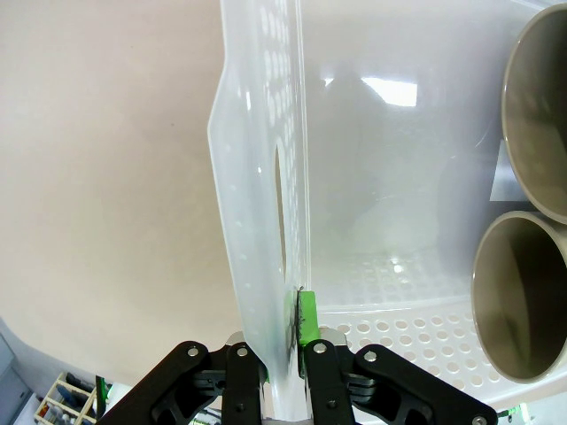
> For this image, determine the depth of the spot at (x=402, y=227).
18.2 centimeters
> Could you work out the distance between the spot at (x=137, y=137) and the spot at (x=306, y=121)?
10.0 centimeters
> Distance of the spot at (x=479, y=135) from the lens?
14.7 centimeters
> What distance is the spot at (x=272, y=320) from the camera at?
9.3 centimeters
> How far apart are the spot at (x=272, y=320) and the spot at (x=402, y=227) in real space, point to point?
11.9 centimeters
